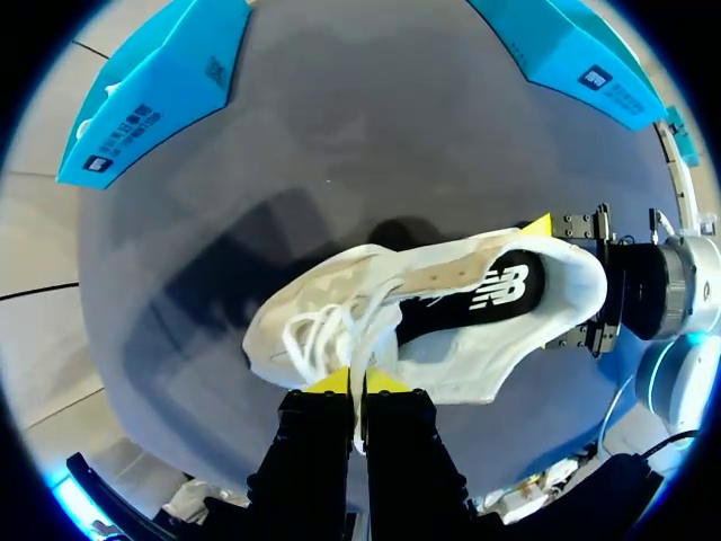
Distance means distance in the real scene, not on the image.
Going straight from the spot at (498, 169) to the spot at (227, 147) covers 30.3 centimeters.
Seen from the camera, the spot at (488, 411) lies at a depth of 22.1 centimeters.
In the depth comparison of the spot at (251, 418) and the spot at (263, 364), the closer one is the spot at (263, 364).
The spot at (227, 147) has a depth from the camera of 21.9 centimeters.
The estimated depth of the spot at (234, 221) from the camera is 22.5 centimeters.
